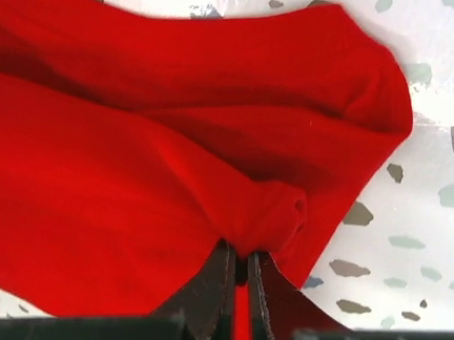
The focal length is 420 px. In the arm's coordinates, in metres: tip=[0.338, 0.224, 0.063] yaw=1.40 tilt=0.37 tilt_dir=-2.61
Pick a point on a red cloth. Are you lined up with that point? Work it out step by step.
Red cloth: pixel (88, 141)
Spot straight below the gripper: (269, 175)
Error right in the picture ≈ -0.073 m
Error up in the picture ≈ 0.021 m
Picture right, in the arm's axes = (cos(yaw), sin(yaw)) = (cos(1.40), sin(1.40)) = (0.170, 0.985)
Picture up, in the arm's axes = (-sin(yaw), cos(yaw)) = (-0.985, 0.170)
Move = error right × picture right + error up × picture up = -0.073 × (0.170, 0.985) + 0.021 × (-0.985, 0.170) = (-0.033, -0.068) m
Target = tip + move = (0.338, 0.224) + (-0.033, -0.068) = (0.305, 0.156) m
Length of the move = √((-0.033)² + (-0.068)²) = 0.076 m
Lined up (within 0.02 m)? 0.076 ≥ 0.02, so no
